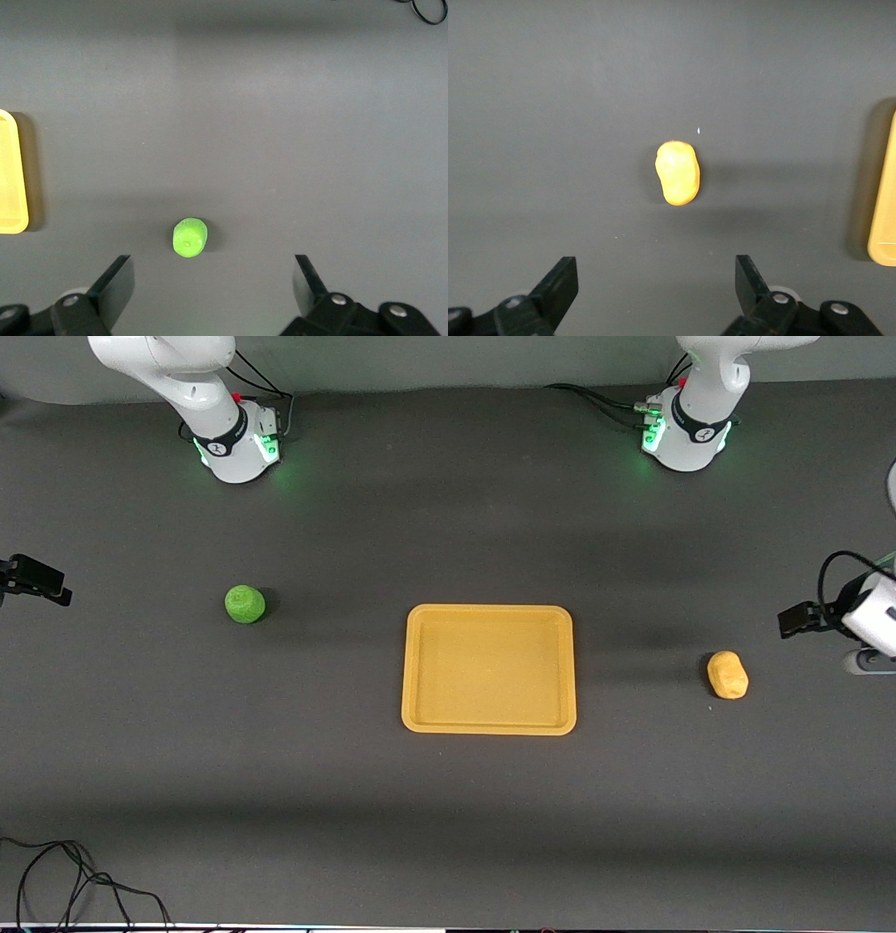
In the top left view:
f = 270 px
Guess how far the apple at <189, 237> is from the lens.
Close to 54.6 centimetres.
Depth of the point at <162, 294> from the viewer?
Estimated at 64.0 centimetres.
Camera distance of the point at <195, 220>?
I'd estimate 58.5 centimetres.
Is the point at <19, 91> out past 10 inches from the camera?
Yes
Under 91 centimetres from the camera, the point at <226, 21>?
Yes
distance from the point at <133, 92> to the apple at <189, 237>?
~31.5 centimetres
